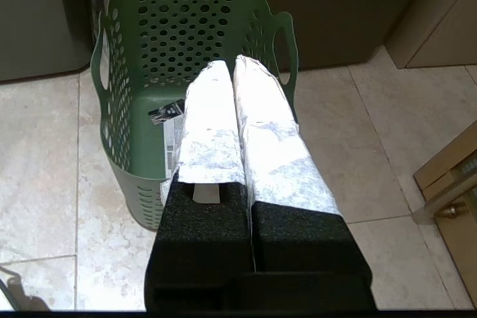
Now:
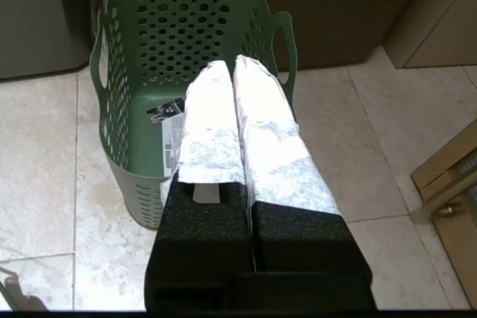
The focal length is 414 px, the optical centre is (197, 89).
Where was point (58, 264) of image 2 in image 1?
[60, 265]
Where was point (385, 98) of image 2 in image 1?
[387, 98]
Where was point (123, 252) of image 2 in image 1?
[125, 254]
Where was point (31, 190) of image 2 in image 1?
[33, 191]
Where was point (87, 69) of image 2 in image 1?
[88, 71]
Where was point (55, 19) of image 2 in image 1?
[56, 21]
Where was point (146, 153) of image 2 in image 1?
[148, 154]
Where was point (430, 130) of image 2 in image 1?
[433, 131]
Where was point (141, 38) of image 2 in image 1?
[142, 39]
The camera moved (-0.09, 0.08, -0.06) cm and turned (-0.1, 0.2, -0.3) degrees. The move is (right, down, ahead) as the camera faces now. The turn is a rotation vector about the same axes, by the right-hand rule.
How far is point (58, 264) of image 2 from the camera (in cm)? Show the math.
Match in image 1: (60, 265)
Lens distortion: small
Corrected for the turn = (60, 265) rotated by (0.1, -0.2, 0.3) degrees = (58, 264)
Shift in x = 58 - 58 = 0 px, too small to triangulate
Estimated depth: about 73.3 cm
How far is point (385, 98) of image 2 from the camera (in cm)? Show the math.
Match in image 1: (387, 98)
Lens distortion: small
Corrected for the turn = (387, 98) rotated by (0.1, -0.2, 0.3) degrees = (385, 98)
Shift in x = 385 - 385 = 0 px, too small to triangulate
Estimated depth: about 100.6 cm
